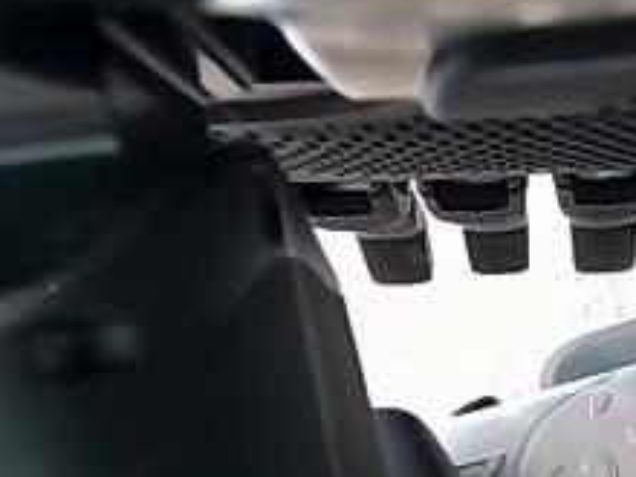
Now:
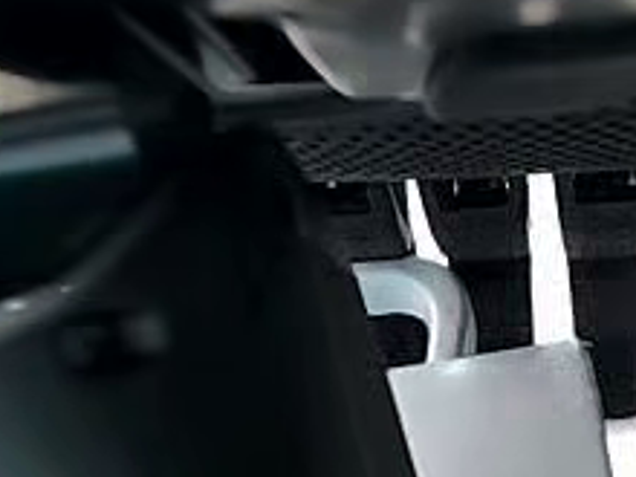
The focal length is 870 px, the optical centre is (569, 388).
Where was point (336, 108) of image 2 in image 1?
on the gripper
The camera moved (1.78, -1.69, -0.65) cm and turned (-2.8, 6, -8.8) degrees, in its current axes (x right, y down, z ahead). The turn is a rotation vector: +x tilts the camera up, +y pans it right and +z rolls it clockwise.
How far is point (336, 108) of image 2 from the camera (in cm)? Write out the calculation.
In image 1: it moves with the camera, so can't triangulate
Estimated depth ≈ 7.3 cm
